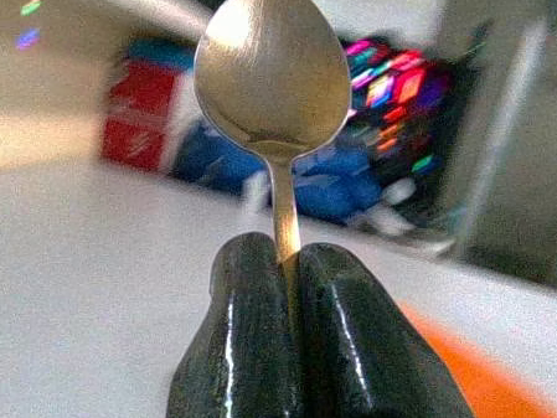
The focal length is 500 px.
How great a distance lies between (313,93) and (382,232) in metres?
0.847

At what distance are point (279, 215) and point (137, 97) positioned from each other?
36.27 inches

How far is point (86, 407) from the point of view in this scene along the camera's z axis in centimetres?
29.8

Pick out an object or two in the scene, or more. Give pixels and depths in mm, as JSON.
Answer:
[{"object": "metal spoon", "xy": [271, 81], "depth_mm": 128}]

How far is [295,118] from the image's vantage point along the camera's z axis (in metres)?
0.128

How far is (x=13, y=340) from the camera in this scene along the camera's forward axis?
0.343 meters

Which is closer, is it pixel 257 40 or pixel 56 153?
pixel 257 40

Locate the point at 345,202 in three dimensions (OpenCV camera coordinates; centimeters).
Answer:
(12.6, -1.1, 96.1)

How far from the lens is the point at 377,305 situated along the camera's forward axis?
0.237 ft

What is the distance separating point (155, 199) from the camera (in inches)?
31.70

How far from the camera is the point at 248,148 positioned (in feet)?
0.420

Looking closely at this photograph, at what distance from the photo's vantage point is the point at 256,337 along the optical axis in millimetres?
65

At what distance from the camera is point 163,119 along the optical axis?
96.5 centimetres

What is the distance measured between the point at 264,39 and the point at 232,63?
1.0cm

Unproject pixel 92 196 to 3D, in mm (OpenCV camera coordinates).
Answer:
(-286, -19, 762)

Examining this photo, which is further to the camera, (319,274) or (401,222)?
(401,222)

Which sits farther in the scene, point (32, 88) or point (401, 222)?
point (401, 222)

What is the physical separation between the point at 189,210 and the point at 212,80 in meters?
0.677
